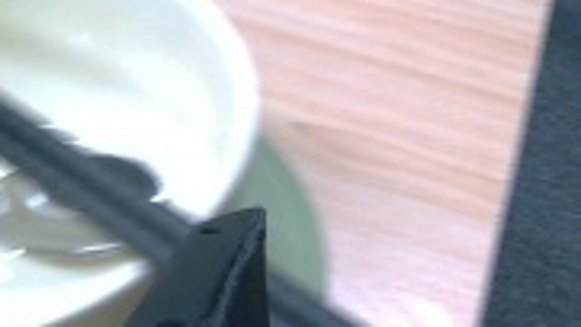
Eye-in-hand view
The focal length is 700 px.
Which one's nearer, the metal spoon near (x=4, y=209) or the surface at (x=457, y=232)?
The metal spoon near (x=4, y=209).
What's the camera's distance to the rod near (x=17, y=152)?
141 millimetres.
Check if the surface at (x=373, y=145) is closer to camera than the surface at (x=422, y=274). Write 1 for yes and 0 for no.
0
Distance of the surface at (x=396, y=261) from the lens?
221 millimetres.
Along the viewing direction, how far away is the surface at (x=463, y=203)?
237 millimetres.
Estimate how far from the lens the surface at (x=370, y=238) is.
226 millimetres.
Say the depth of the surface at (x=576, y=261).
1011 millimetres.
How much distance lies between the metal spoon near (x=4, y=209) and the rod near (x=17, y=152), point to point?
63 millimetres.
